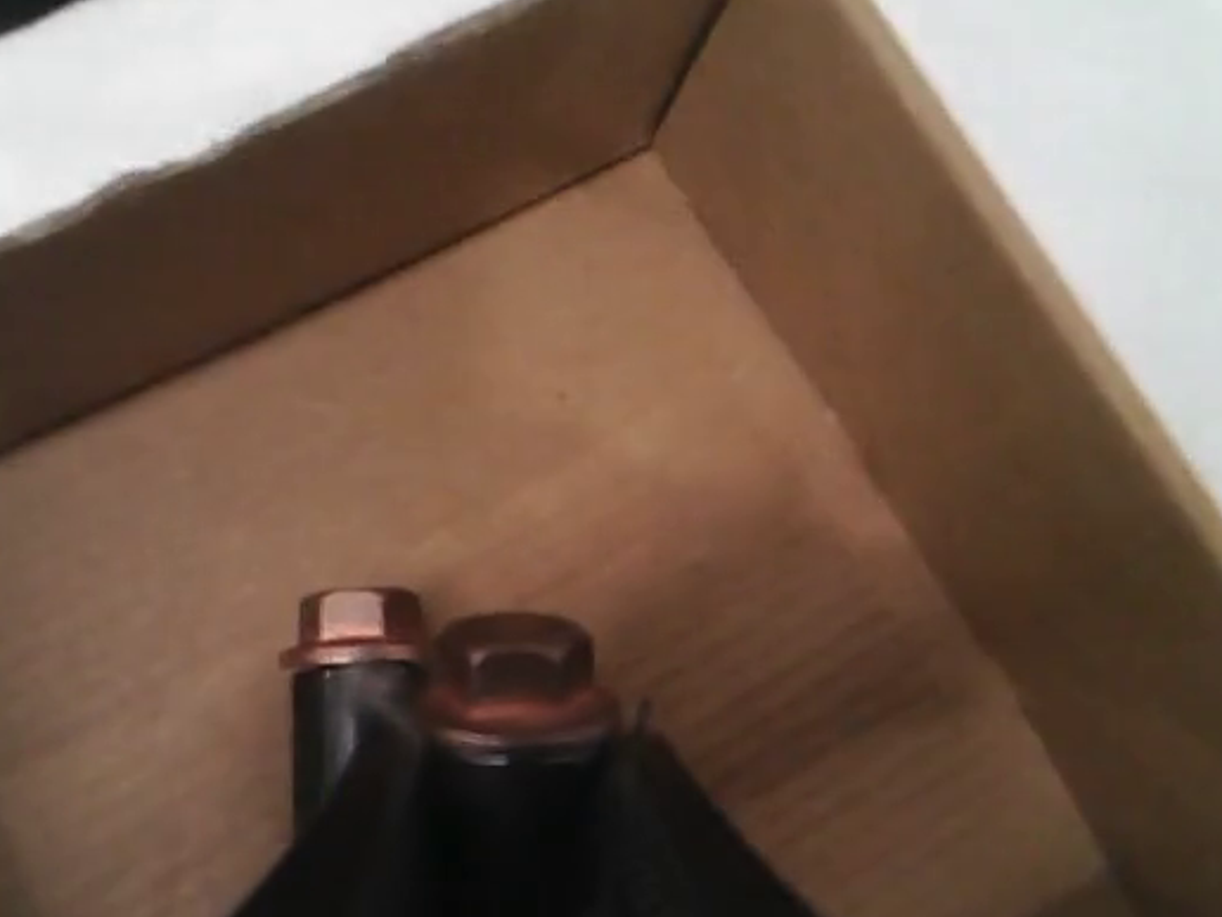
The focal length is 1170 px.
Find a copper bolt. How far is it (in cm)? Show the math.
Pixel: (349, 624)
Edge pixels: (299, 630), (422, 620)
Apparent span = sqrt((422 - 299)^2 + (630 - 620)^2) = 123 px
Real span: about 1.5 cm
Depth = focal length * real span / apparent span = 1170 * 1.5 / 123 = 14.3 cm
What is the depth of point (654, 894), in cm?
8.7
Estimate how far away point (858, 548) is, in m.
0.17
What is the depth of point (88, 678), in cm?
15.6
